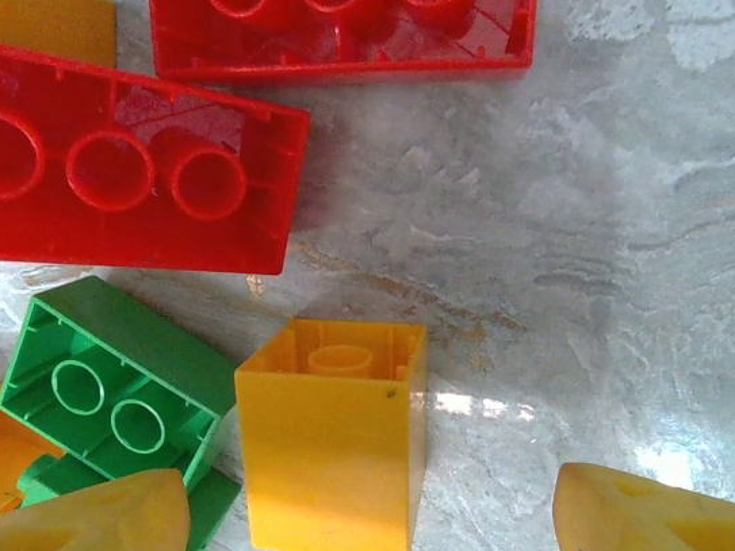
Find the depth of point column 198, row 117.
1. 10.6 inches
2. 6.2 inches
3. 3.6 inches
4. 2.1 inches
3

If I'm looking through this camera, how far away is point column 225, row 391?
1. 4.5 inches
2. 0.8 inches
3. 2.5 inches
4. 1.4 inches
1

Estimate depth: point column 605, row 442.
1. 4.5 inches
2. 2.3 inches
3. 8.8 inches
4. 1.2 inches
1

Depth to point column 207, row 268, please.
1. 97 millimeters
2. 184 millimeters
1

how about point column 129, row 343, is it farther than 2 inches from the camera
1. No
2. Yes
2

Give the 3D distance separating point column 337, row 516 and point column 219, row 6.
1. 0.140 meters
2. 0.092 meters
2

